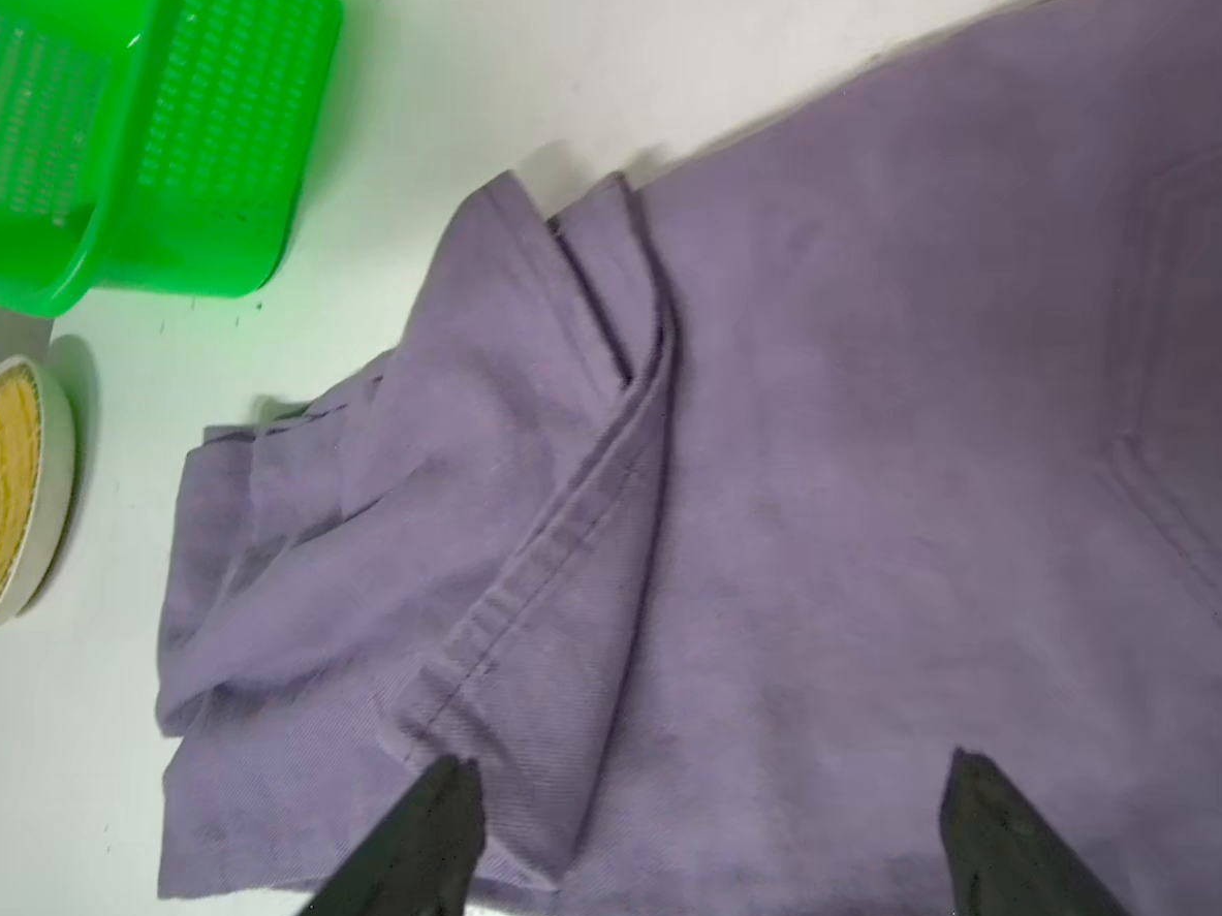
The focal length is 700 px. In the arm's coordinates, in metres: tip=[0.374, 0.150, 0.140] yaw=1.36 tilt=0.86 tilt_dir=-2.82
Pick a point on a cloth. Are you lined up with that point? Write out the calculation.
Cloth: at (1009, 423)
Spot straight below the gripper: (923, 693)
Gap right in the image: about 0.027 m
Gap up in the image: about 0.068 m
Image right, in the arm's axes = (cos(yaw), sin(yaw)) = (cos(1.36), sin(1.36)) = (0.209, 0.978)
Image up, in the arm's axes = (-sin(yaw), cos(yaw)) = (-0.978, 0.209)
Move = gap right * image right + gap up * image up = 0.027 * (0.209, 0.978) + 0.068 * (-0.978, 0.209) = (-0.061, 0.041) m
Goal = tip + move = (0.374, 0.150) + (-0.061, 0.041) = (0.313, 0.191) m
Distance to move = sqrt((-0.061)^2 + 0.041^2) = 0.073 m
Lined up (within 0.02 m)? 0.073 >= 0.02, so no
